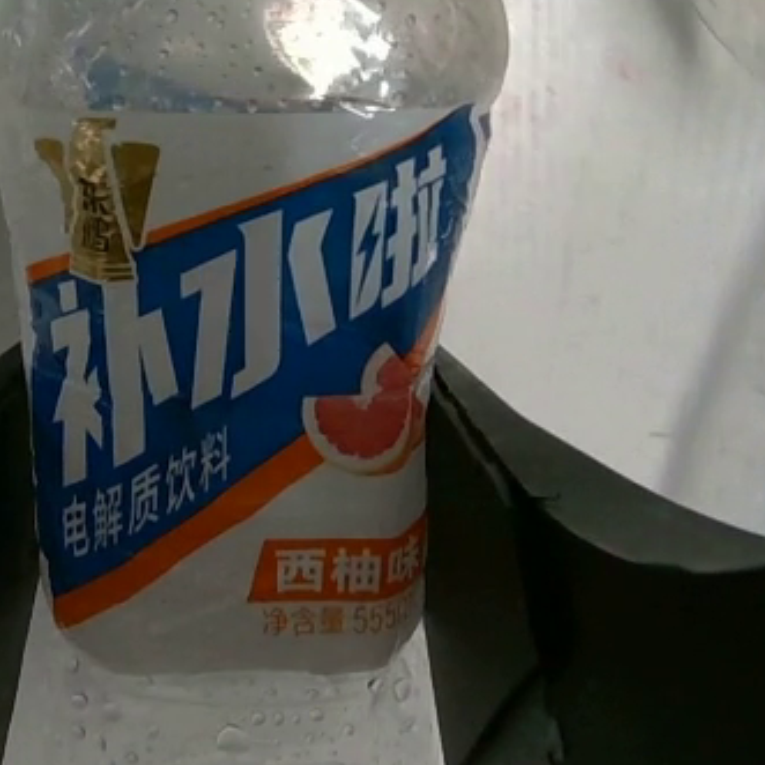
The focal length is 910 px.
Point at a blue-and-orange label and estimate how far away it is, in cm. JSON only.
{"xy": [192, 336], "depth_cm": 9.5}
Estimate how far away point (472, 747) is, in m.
0.094
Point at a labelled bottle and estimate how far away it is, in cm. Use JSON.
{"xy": [250, 58], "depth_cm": 9.0}
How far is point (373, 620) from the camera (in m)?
0.106
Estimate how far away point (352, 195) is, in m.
0.093
